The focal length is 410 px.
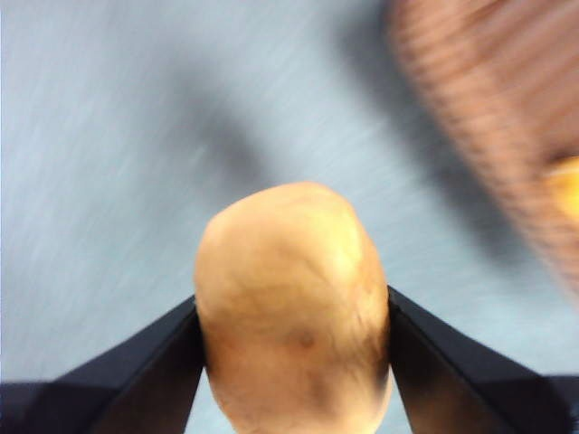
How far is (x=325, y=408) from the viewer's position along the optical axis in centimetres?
9.9

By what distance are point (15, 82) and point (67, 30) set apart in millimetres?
61

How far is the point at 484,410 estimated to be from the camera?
2.90 inches

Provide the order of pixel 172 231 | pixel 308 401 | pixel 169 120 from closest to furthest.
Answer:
1. pixel 308 401
2. pixel 172 231
3. pixel 169 120

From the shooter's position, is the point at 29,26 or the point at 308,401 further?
the point at 29,26

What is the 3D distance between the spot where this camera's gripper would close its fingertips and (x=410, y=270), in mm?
229

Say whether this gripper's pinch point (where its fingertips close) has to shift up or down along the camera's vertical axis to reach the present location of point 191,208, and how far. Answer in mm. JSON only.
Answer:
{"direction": "up", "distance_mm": 34}

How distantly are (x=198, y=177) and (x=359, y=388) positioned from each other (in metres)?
0.26

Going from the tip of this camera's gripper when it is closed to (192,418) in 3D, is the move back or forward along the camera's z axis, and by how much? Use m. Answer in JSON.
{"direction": "forward", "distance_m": 0.156}

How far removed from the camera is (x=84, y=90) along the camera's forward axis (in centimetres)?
33.4

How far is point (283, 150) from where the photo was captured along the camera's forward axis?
1.143 feet

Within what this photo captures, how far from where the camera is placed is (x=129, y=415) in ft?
0.26

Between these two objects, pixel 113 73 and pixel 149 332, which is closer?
pixel 149 332

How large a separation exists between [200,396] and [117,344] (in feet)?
0.23

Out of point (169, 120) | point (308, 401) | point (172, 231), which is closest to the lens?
point (308, 401)

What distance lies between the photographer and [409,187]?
35.7cm

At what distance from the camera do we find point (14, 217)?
0.993ft

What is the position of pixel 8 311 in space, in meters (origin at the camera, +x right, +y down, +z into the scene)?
(-0.200, 0.065, 0.287)

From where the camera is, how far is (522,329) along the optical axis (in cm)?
34.4

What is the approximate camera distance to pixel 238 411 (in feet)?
0.34

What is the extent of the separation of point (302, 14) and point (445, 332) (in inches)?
13.99

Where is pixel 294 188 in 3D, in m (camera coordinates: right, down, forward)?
(0.000, -0.008, 0.110)

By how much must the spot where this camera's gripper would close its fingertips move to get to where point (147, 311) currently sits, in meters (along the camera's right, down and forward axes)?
(-0.108, 0.042, 0.169)

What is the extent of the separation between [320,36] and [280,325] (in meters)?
0.34

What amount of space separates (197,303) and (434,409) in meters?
0.06

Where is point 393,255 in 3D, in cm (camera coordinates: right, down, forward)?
(8.1, 3.1, 34.2)

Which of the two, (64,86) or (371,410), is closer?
(371,410)
